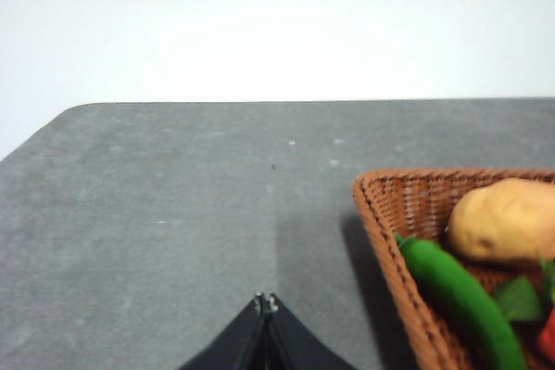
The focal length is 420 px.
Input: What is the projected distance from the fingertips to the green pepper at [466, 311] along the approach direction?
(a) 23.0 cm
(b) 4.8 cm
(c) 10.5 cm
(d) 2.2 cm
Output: c
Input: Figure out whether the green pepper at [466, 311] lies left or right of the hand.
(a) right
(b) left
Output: a
